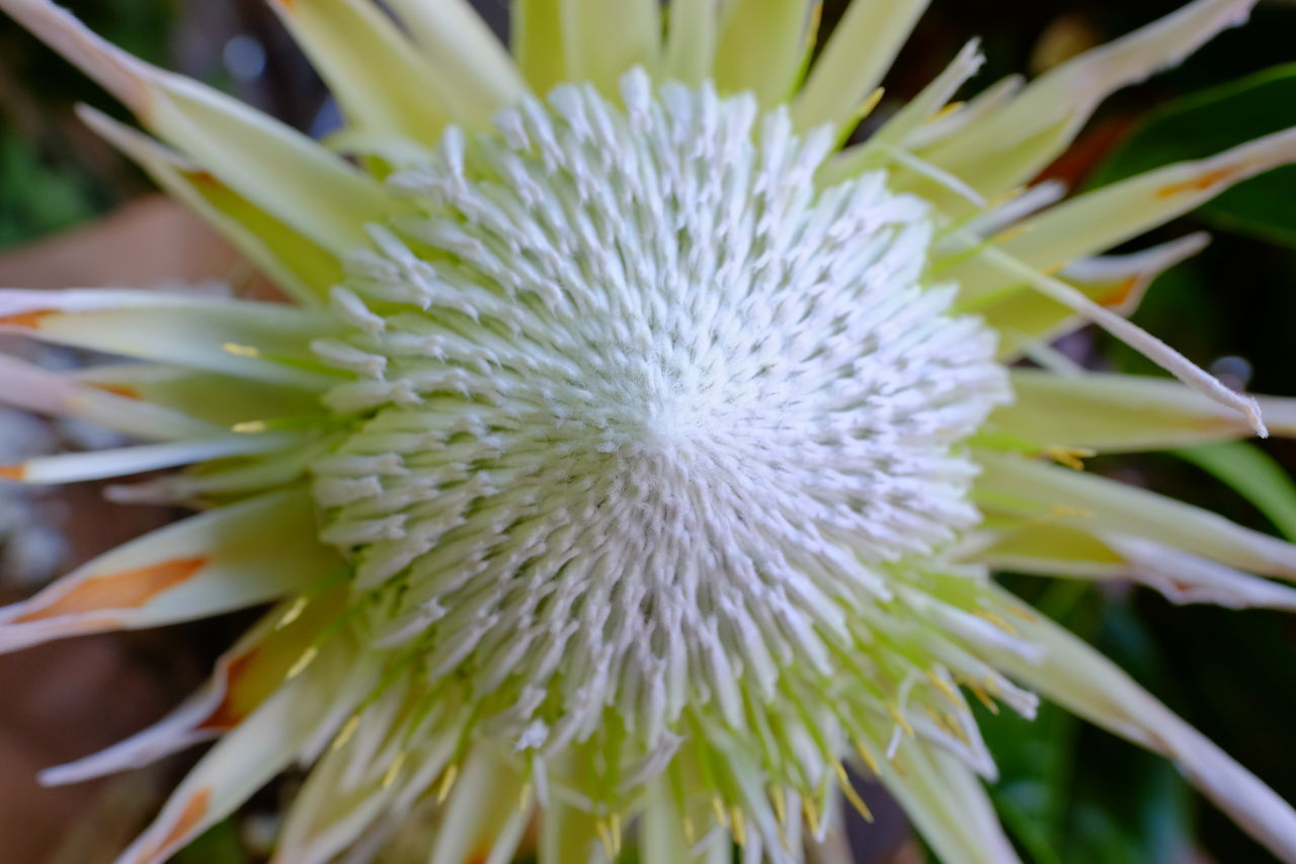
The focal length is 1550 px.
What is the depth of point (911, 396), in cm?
17.4
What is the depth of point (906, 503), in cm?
17.6
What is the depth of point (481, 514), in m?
0.169
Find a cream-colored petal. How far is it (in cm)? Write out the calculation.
Location: (217, 694)
Edge pixels: (49, 785), (341, 593)
Apparent span = √((341 - 49)² + (785 - 593)²) = 349 px
Real span ≈ 4.1 cm
Depth = focal length × real span / apparent span = 1550 × 4.1 / 349 = 18.2 cm
